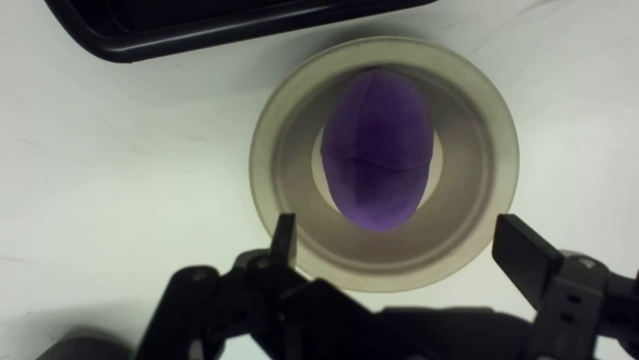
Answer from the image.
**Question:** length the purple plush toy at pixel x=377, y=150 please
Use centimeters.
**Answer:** Looks like 8.5 cm.

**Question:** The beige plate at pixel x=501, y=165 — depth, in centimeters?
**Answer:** That's 21.8 cm.

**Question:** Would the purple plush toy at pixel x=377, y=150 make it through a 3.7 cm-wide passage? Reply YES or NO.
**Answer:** NO

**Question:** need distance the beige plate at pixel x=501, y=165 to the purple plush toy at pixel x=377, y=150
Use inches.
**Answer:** 3.5 in

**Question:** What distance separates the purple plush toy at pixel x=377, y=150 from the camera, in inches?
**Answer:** I'd estimate 7.1 in.

